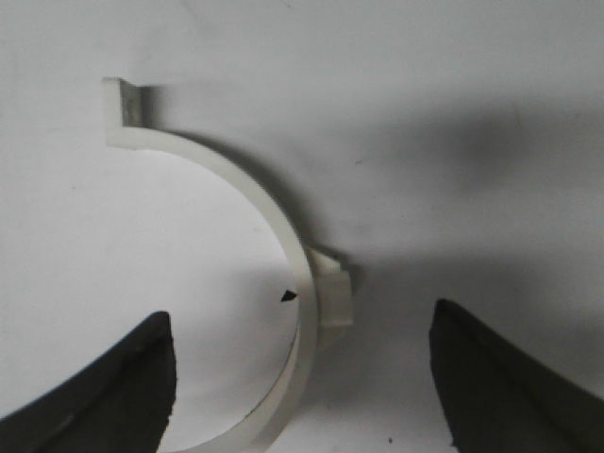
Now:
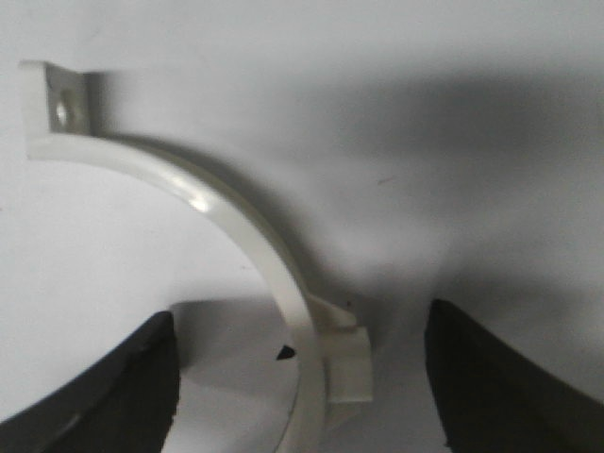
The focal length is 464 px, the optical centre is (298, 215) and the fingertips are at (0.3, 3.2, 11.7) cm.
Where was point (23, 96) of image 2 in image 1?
[103, 102]
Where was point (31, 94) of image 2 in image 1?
[110, 101]
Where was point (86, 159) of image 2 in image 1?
[147, 144]
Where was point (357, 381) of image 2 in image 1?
[342, 308]
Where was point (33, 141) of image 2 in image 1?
[110, 132]
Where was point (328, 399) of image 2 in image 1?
[320, 324]
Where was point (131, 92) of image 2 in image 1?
[174, 100]
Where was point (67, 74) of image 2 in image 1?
[131, 87]
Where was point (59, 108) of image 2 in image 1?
[125, 110]
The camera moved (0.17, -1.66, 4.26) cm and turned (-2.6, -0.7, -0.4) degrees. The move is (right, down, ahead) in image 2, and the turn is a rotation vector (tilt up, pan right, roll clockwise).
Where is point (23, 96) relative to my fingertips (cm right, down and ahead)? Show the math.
In image 1: (103, 102)
Lens distortion: small
With the camera's turn undone = (103, 102) rotated by (2.6, 0.7, 0.4) degrees = (108, 79)
Disparity in x = 108 - 23 = 85 px
Pixels from centre = 108 - 298 = -190 px
Depth = (focal length * move right - pixels from centre * move ahead) / disparity = (464 * 0.17 - (-190) * 4.26) / 85 = (78.88 - (-809.4)) / 85 = 888.28 / 85 = 10.5 cm
Right of the camera = (x - centre x) * depth / focal length = (23 - 298) * 10.5 / 464 = -6.2 cm
Down from the camera = (y - centre y) * depth / focal length = (96 - 215) * 10.5 / 464 = -2.7 cm
Offset = (right, down, depth) - fingertips = (-6.2, -2.7, 10.5) - (0.3, 3.2, 11.7) = (-6.5, -5.9, -1.2) cm
Between the fingers? no
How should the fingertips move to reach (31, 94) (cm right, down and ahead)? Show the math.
In image 1: (110, 101)
Lens distortion: small
With the camera's turn undone = (110, 101) rotated by (2.6, 0.7, 0.4) degrees = (115, 78)
Disparity in x = 115 - 31 = 84 px
Pixels from centre = 115 - 298 = -183 px
Depth = (focal length * move right - pixels from centre * move ahead) / disparity = (464 * 0.17 - (-183) * 4.26) / 84 = (78.88 - (-779.58)) / 84 = 858.46 / 84 = 10.2 cm
Right of the camera = (x - centre x) * depth / focal length = (31 - 298) * 10.2 / 464 = -5.9 cm
Down from the camera = (y - centre y) * depth / focal length = (94 - 215) * 10.2 / 464 = -2.7 cm
Offset = (right, down, depth) - fingertips = (-5.9, -2.7, 10.2) - (0.3, 3.2, 11.7) = (-6.2, -5.9, -1.5) cm
Between the fingers? no
